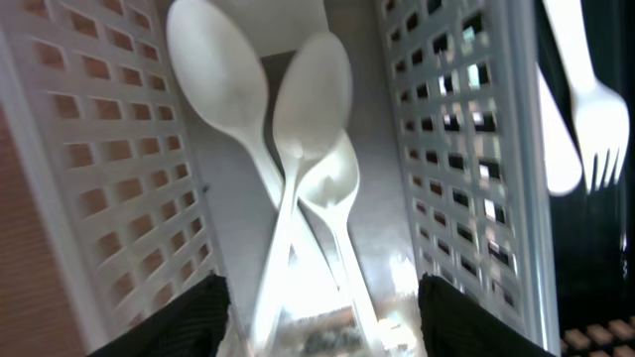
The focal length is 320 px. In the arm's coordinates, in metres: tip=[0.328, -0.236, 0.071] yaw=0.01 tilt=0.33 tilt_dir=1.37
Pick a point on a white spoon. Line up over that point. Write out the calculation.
White spoon: at (312, 112)
Where the gripper would land: (308, 224)
Offset right in the image ≈ 0.001 m
Offset up in the image ≈ 0.058 m
Image right, in the arm's axes = (cos(yaw), sin(yaw)) = (cos(0.01), sin(0.01)) = (1.000, 0.010)
Image up, in the arm's axes = (-sin(yaw), cos(yaw)) = (-0.010, 1.000)
Move = offset right × image right + offset up × image up = 0.001 × (1.000, 0.010) + 0.058 × (-0.010, 1.000) = (0.000, 0.058) m
Goal = tip + move = (0.328, -0.236) + (0.000, 0.058) = (0.328, -0.178) m
Length of the move = √(0.000² + 0.058²) = 0.058 m
Lined up before moving (within 0.02 m)? 0.058 ≥ 0.02, so no
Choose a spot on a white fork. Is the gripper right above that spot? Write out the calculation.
White fork: at (600, 112)
Where the gripper would land: (308, 224)
Offset right in the image ≈ 0.145 m
Offset up in the image ≈ 0.061 m
Image right, in the arm's axes = (cos(yaw), sin(yaw)) = (cos(0.01), sin(0.01)) = (1.000, 0.010)
Image up, in the arm's axes = (-sin(yaw), cos(yaw)) = (-0.010, 1.000)
Move = offset right × image right + offset up × image up = 0.145 × (1.000, 0.010) + 0.061 × (-0.010, 1.000) = (0.144, 0.062) m
Goal = tip + move = (0.328, -0.236) + (0.144, 0.062) = (0.472, -0.174) m
Length of the move = √(0.144² + 0.062²) = 0.157 m
Lined up (within 0.02 m)? 0.157 ≥ 0.02, so no
